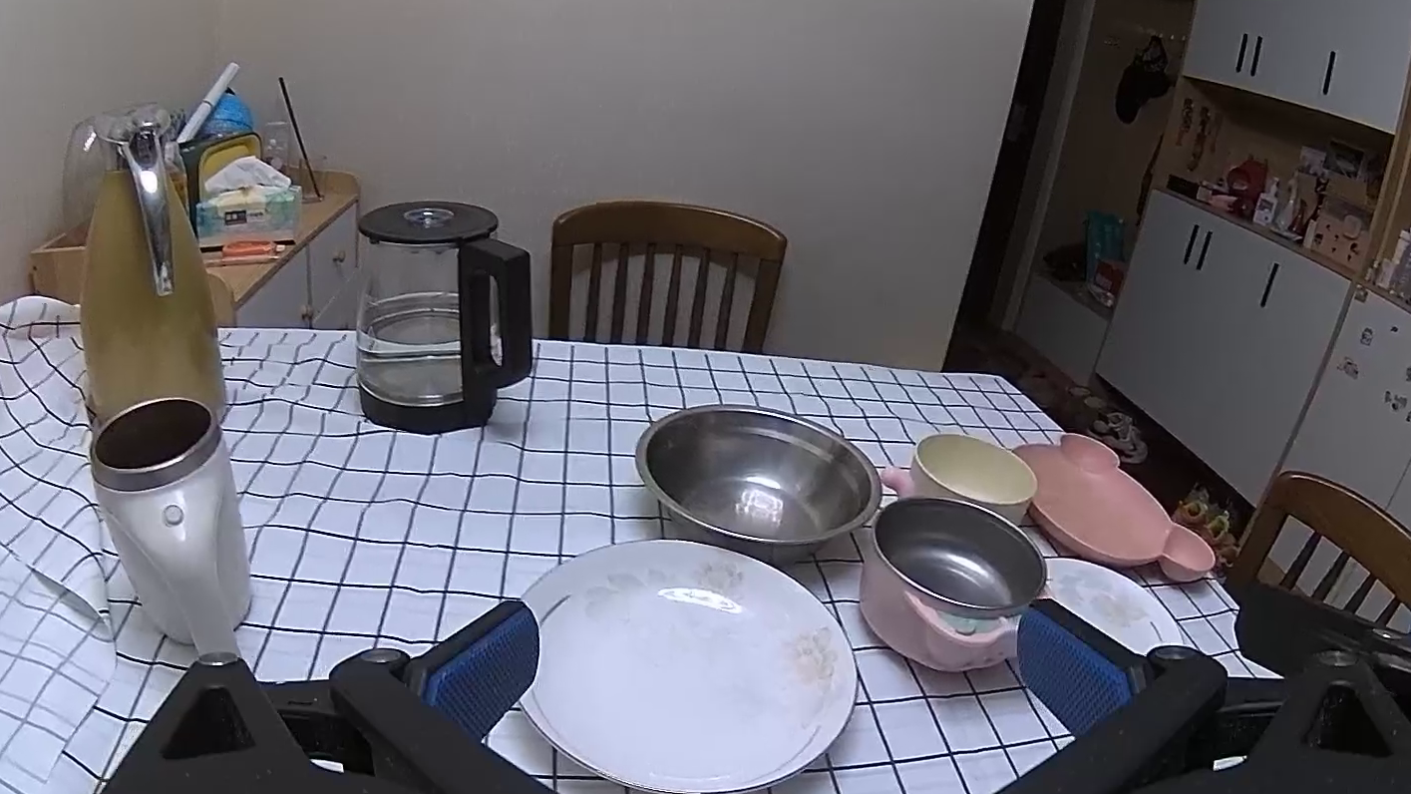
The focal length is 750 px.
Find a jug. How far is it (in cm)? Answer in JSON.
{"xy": [447, 296], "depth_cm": 56.8}
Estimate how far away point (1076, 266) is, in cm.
312.3
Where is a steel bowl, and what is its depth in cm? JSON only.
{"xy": [962, 558], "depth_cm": 53.5}
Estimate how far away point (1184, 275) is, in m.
2.364
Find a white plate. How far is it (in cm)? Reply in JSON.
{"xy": [690, 670], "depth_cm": 43.4}
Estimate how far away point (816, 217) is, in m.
1.466
